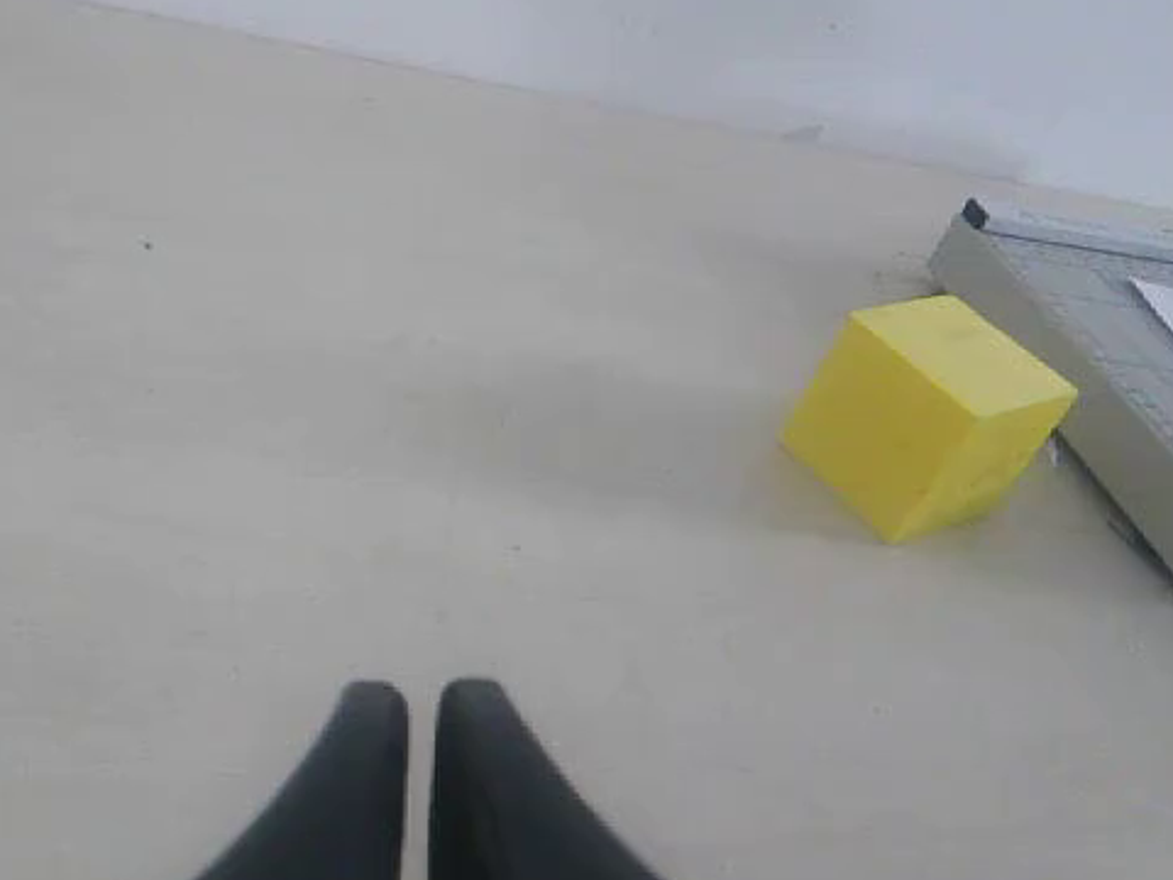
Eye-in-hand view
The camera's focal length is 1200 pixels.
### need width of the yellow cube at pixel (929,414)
It measures about 8.4 cm.

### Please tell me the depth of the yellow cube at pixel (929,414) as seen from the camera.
I'd say 40.2 cm.

